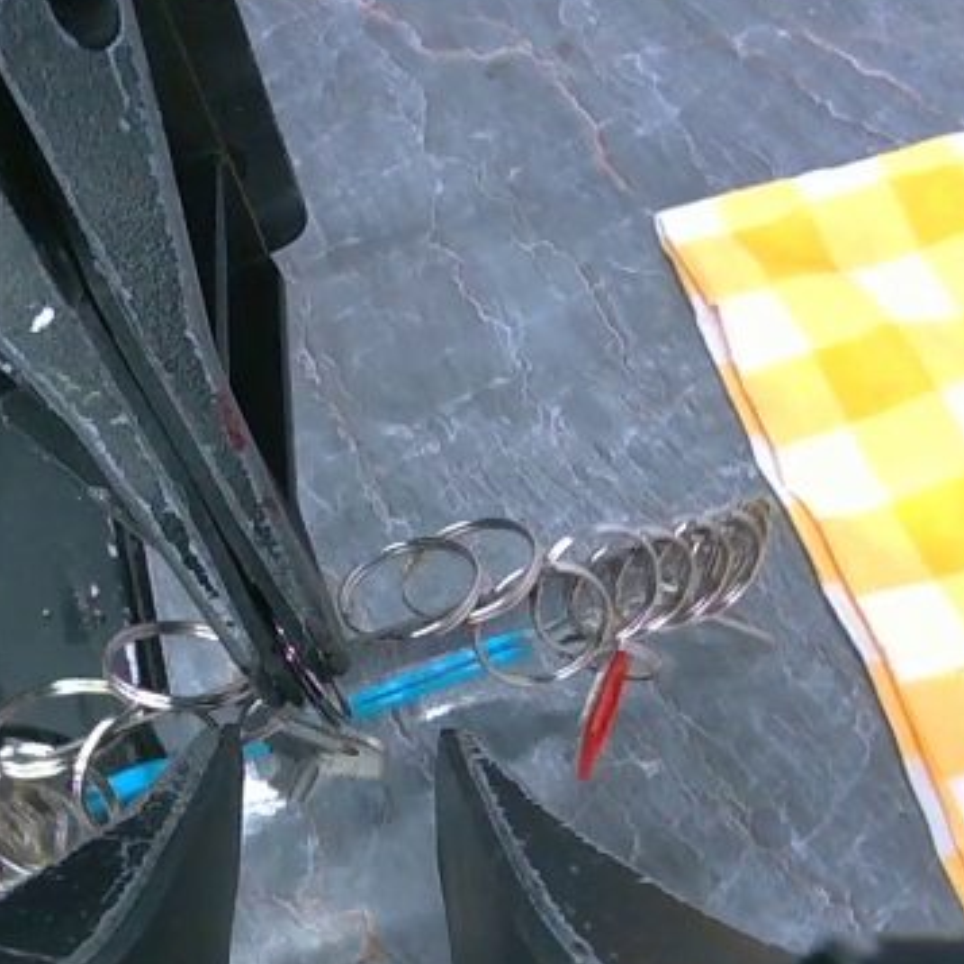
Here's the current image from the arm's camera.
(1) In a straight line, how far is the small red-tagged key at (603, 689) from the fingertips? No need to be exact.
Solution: 0.15 m
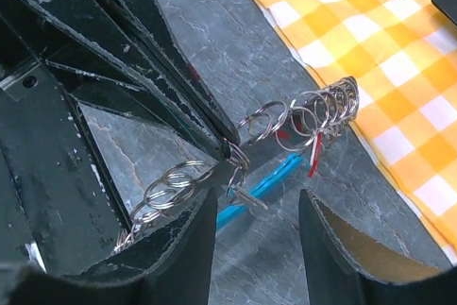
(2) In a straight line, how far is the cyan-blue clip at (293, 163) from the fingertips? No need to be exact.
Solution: 0.14 m
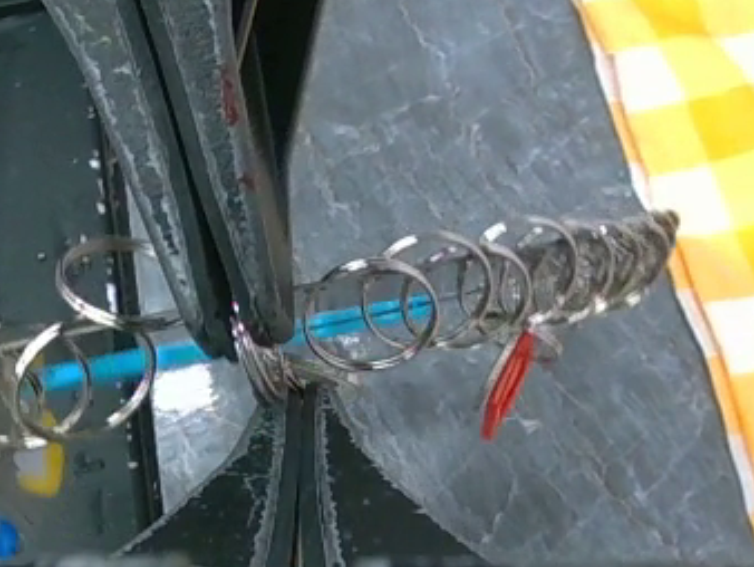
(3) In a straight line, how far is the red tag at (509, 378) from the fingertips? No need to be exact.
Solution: 0.16 m
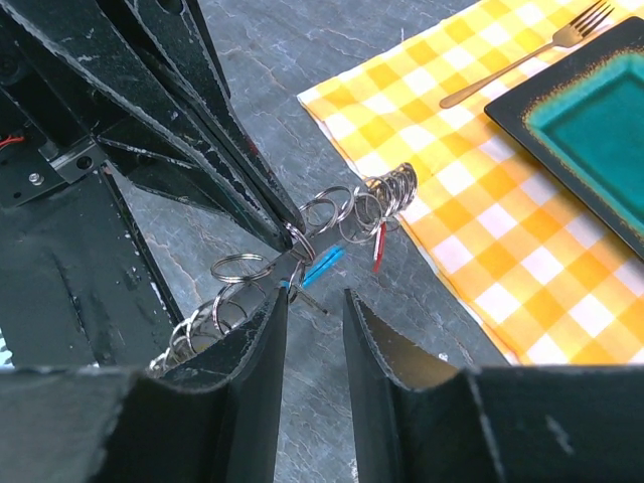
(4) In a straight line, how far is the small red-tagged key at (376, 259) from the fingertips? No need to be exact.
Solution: 0.17 m
